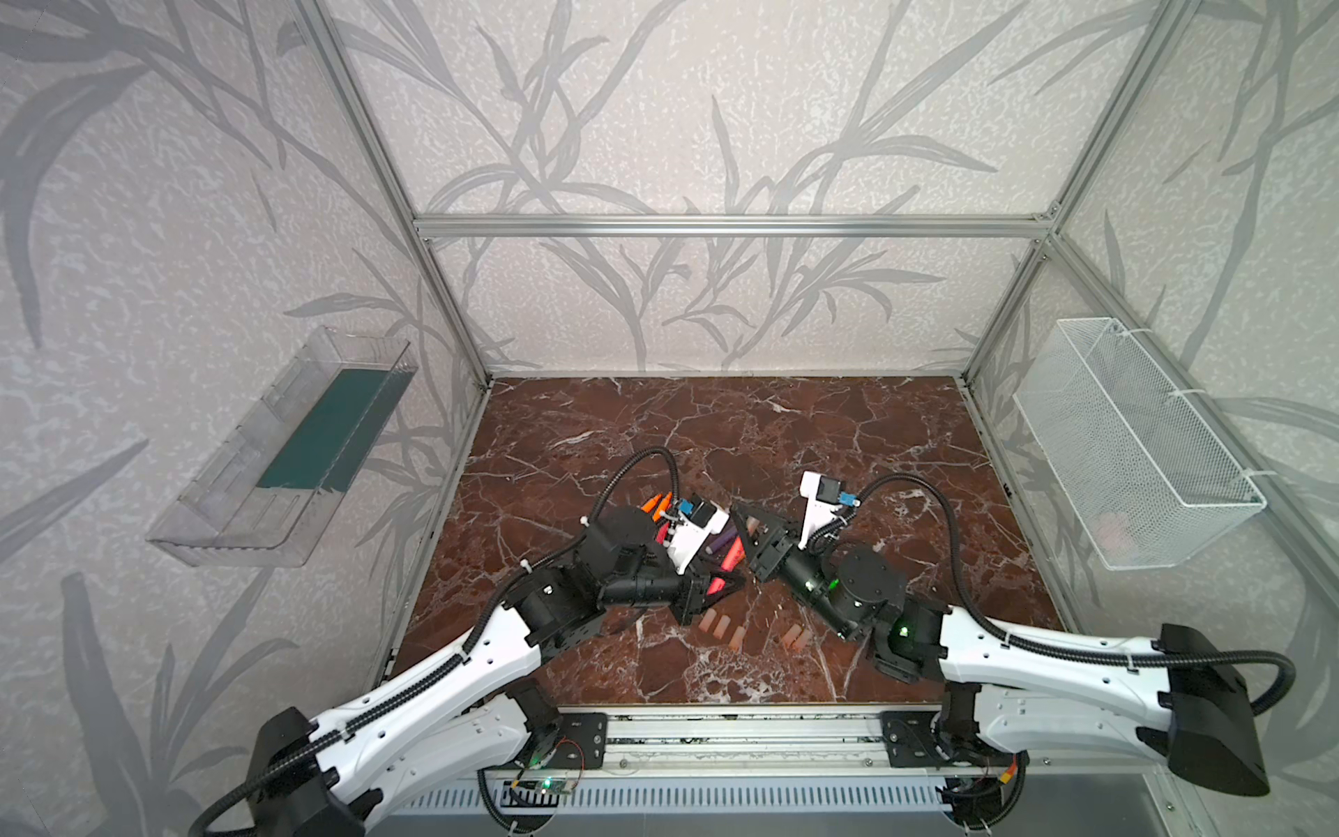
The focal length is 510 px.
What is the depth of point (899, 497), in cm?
102.5
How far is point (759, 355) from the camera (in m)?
1.242
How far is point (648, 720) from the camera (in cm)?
78.5
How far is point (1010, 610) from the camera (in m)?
0.887
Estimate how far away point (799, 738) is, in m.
0.769
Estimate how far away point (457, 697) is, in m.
0.459
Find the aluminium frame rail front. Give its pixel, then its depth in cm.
(641, 742), 76.6 cm
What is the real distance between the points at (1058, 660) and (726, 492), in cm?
63.0
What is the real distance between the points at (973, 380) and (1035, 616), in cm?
58.6
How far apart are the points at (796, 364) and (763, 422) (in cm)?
20.5
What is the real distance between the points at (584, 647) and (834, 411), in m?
0.712
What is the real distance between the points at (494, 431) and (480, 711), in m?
0.649
